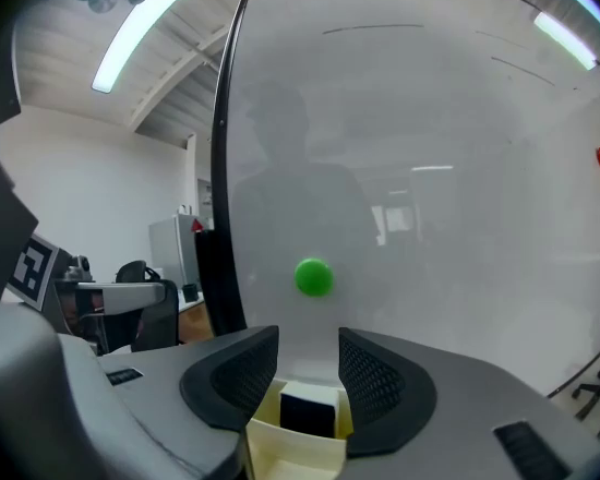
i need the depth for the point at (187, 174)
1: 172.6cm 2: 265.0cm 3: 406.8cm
2
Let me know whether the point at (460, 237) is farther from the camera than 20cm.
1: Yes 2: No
2
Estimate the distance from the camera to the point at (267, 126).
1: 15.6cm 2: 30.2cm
1
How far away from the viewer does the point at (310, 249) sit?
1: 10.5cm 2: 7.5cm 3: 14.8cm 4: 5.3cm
3
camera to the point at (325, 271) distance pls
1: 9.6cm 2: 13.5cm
2
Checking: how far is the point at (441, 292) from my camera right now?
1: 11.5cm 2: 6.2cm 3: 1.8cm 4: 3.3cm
1
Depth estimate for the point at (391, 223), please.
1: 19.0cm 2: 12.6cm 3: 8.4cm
2
